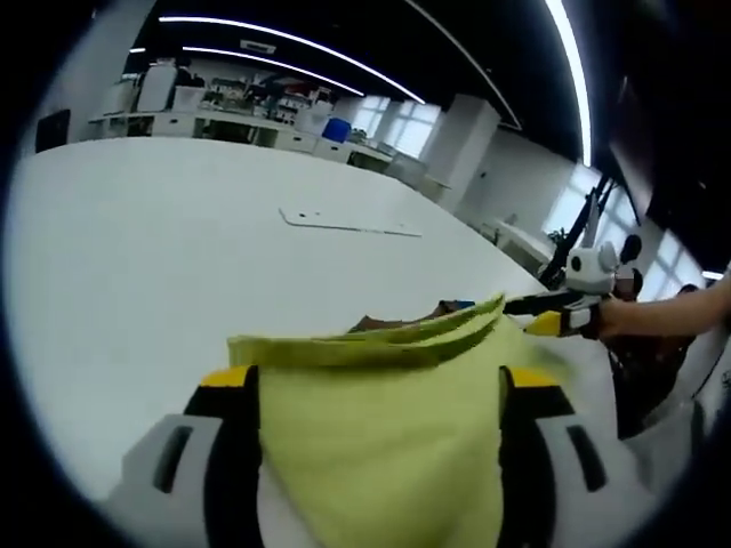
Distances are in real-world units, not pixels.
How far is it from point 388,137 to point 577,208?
15.716 feet

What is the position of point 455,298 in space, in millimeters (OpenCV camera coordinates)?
(112, 42, 331)

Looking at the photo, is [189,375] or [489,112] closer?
[189,375]

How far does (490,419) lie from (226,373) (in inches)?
7.68

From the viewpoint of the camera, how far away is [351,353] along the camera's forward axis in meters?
0.171

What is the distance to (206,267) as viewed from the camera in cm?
18.2

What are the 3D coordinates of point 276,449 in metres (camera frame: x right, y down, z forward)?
(-0.054, 0.098, 0.095)

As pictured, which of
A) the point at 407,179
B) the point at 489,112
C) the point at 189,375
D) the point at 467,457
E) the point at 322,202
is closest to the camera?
the point at 189,375

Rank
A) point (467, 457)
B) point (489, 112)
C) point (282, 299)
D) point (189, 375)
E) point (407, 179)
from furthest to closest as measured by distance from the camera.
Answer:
1. point (489, 112)
2. point (407, 179)
3. point (282, 299)
4. point (467, 457)
5. point (189, 375)

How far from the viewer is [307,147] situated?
6.568ft

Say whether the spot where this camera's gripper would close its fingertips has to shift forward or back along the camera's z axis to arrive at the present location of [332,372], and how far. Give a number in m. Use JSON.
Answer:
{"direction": "forward", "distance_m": 0.032}

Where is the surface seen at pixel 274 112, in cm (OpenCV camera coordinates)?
(-226.2, -346.7, 416.3)

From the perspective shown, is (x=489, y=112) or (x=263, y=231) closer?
(x=263, y=231)

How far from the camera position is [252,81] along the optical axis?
13.007ft

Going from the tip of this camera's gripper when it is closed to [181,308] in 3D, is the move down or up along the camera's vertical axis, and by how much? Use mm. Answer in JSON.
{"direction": "up", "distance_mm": 20}

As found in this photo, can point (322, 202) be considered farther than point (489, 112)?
No

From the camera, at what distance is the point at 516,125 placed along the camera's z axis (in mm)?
3750

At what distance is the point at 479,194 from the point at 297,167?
16.066 feet

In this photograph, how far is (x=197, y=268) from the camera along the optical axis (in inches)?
6.90

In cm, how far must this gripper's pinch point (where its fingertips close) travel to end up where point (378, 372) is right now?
5.3

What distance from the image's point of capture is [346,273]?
0.895 ft

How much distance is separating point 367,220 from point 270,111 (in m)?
5.462

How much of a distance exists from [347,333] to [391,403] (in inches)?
2.49

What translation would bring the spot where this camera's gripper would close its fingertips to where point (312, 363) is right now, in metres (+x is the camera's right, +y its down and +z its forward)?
(-0.043, 0.016, 0.033)

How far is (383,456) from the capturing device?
0.370ft

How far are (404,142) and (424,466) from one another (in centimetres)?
619.2

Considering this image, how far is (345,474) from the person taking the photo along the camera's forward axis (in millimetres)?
96
